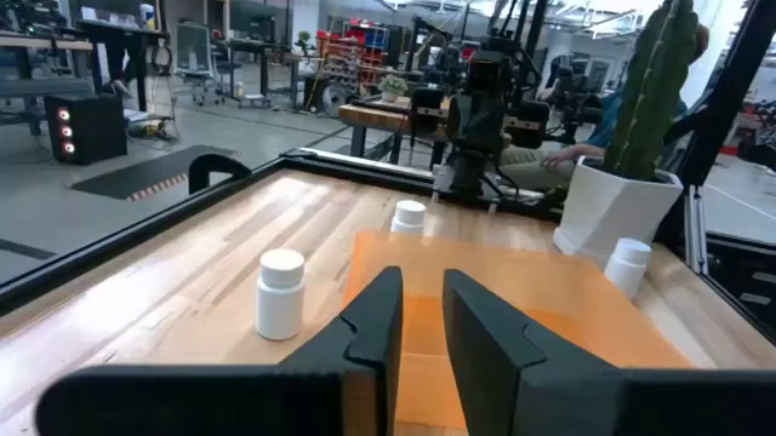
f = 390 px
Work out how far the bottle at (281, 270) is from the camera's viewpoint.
~0.312m.

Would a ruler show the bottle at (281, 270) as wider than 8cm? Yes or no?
No.

